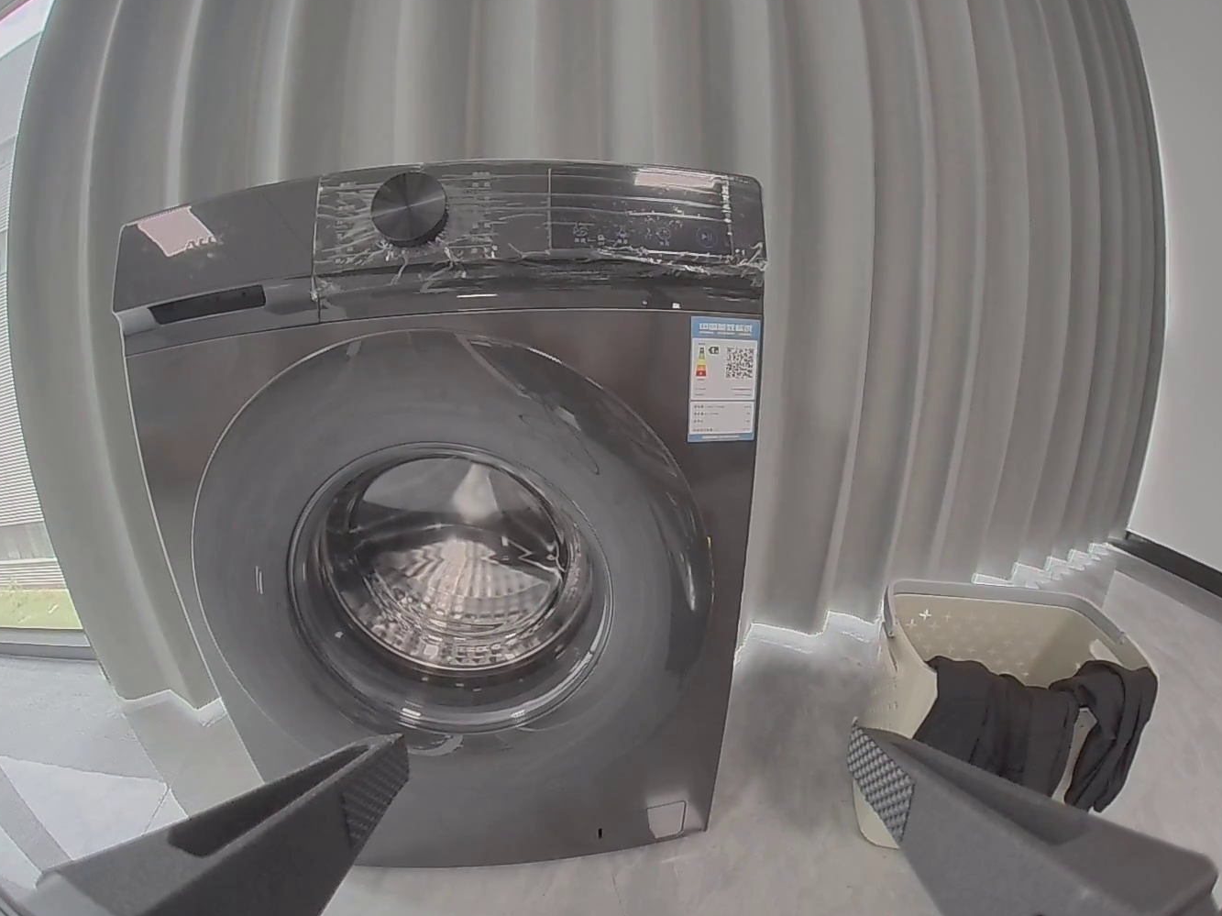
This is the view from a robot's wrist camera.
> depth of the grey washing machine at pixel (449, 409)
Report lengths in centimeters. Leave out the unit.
34.4
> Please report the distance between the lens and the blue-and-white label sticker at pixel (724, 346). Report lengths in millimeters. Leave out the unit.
397
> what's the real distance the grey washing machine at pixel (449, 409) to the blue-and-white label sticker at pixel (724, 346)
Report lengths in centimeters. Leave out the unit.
23.5
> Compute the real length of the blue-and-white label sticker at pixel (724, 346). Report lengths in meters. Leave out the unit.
0.108
